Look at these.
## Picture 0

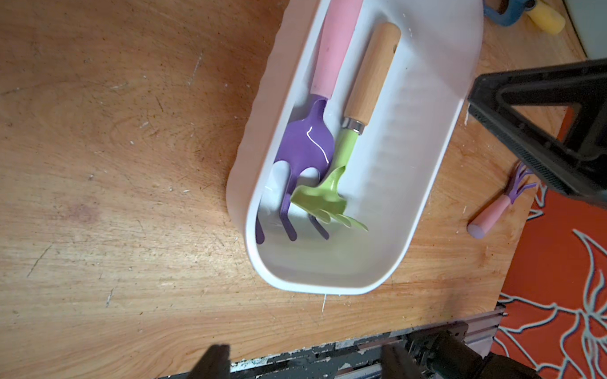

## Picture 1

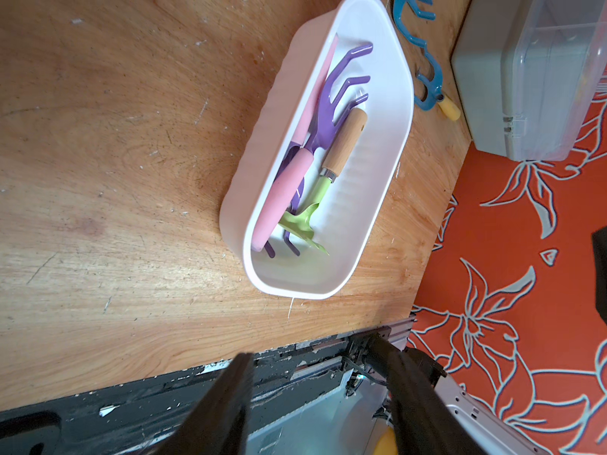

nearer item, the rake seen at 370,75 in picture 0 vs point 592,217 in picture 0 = rake seen at 370,75 in picture 0
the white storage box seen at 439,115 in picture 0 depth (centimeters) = 26.2
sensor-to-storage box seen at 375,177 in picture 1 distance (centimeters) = 30.3
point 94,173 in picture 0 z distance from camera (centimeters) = 17.0
